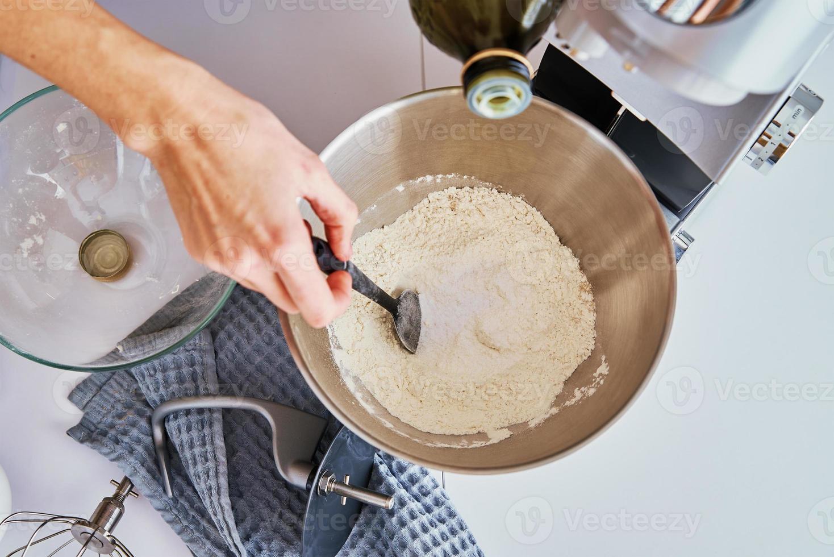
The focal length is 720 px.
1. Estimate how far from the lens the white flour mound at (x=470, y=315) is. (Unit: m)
0.477
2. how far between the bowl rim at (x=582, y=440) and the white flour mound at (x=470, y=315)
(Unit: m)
0.123
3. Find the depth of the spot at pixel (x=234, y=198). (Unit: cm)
34.4
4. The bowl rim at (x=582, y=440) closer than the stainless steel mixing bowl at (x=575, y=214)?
Yes.
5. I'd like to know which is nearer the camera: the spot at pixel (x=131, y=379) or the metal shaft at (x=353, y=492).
metal shaft at (x=353, y=492)
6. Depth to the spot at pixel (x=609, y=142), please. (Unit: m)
0.410
